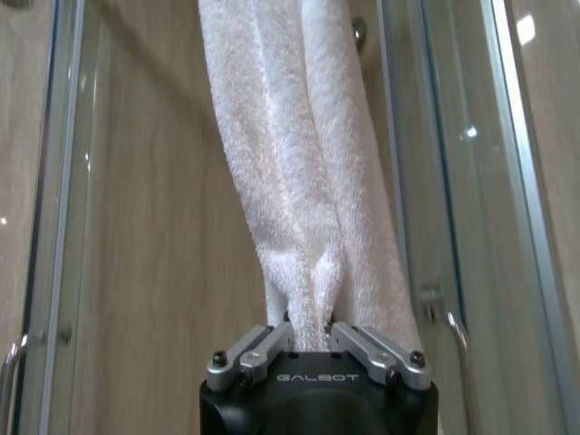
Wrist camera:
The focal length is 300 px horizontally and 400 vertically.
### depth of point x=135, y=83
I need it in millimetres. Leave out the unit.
986

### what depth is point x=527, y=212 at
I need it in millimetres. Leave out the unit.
549

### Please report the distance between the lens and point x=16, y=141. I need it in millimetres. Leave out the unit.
793

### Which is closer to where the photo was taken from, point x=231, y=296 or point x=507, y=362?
point x=507, y=362

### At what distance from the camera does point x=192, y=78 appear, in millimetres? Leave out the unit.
1117

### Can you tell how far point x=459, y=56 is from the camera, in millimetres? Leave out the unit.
439

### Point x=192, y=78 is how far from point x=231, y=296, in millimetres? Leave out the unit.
633

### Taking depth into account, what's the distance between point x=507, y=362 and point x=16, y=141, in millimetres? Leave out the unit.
1244

